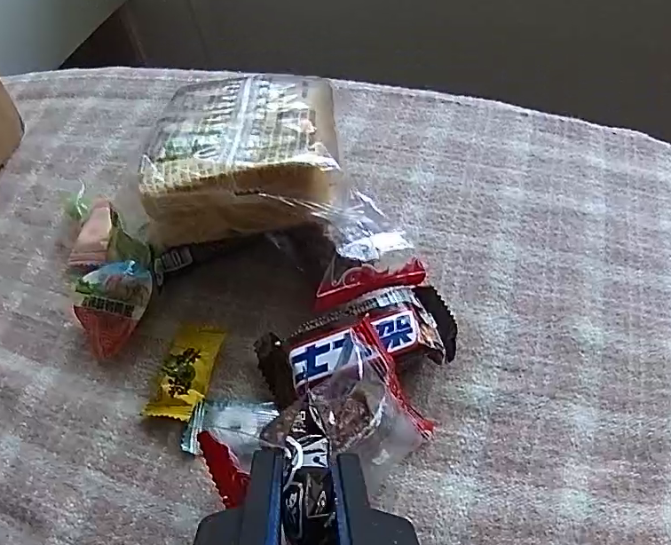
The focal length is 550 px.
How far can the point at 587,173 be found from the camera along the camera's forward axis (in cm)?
28.0

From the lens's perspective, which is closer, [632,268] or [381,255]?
[381,255]

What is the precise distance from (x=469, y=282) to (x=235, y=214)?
108 mm

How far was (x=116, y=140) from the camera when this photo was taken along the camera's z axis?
1.067 ft

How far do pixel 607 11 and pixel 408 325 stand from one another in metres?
0.583

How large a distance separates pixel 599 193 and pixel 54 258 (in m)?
0.299

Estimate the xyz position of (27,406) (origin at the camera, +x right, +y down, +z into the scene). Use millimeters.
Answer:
(-143, 60, 220)

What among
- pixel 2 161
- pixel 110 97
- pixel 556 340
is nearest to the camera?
pixel 556 340

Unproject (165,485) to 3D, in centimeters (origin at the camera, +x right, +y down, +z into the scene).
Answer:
(-6.7, 8.4, 19.6)

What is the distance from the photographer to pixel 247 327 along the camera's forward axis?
239mm

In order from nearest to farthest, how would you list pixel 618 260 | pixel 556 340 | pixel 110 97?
pixel 556 340, pixel 618 260, pixel 110 97

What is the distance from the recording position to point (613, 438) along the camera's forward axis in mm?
197

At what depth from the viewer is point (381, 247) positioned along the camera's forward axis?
223 mm

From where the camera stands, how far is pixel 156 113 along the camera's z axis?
0.337 meters

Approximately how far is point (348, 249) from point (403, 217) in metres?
0.063

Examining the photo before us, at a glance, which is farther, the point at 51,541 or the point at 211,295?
the point at 211,295

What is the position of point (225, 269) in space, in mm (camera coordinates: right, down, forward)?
(-52, -2, 259)

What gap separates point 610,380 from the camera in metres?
0.212

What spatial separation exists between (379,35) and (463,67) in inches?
4.79

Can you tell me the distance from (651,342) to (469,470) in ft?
0.350

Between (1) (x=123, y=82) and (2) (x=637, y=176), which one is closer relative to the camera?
(2) (x=637, y=176)

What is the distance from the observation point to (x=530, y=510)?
0.180 meters

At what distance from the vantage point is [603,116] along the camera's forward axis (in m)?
0.687
